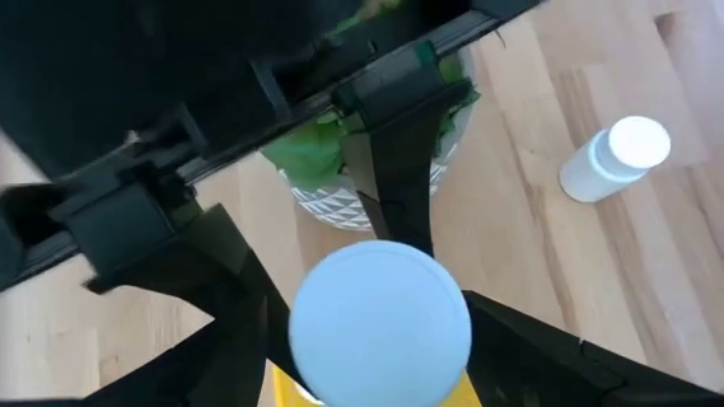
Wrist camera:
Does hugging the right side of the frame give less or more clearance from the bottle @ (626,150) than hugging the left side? less
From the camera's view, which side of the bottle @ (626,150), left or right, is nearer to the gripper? left
